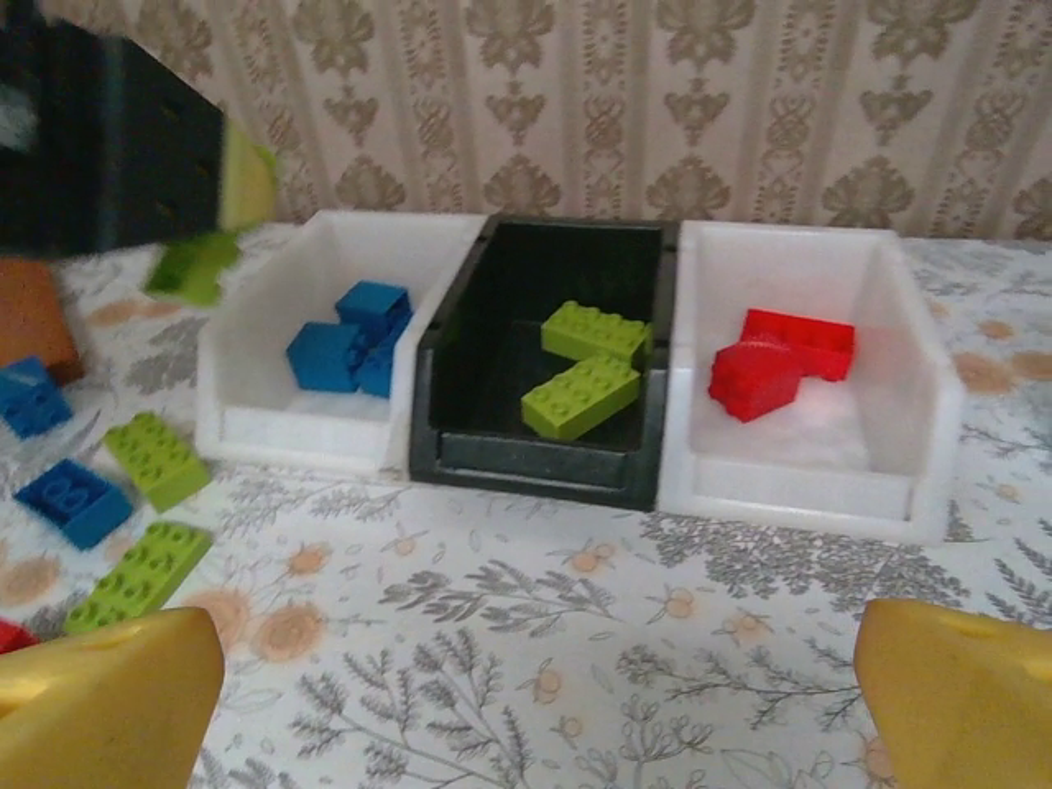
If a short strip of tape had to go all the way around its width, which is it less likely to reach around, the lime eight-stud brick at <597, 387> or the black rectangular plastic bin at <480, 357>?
the black rectangular plastic bin
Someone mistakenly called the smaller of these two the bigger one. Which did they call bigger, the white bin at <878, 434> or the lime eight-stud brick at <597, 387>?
the lime eight-stud brick
